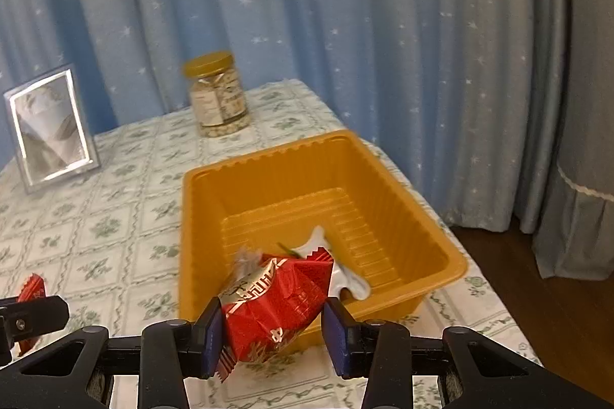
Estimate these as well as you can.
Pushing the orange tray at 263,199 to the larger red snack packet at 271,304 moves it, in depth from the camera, closer
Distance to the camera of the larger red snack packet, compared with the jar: closer.
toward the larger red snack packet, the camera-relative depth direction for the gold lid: closer
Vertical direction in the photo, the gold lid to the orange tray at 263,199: down.
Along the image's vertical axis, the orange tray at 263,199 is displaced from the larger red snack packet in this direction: up.
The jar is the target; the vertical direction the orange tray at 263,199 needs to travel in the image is up.
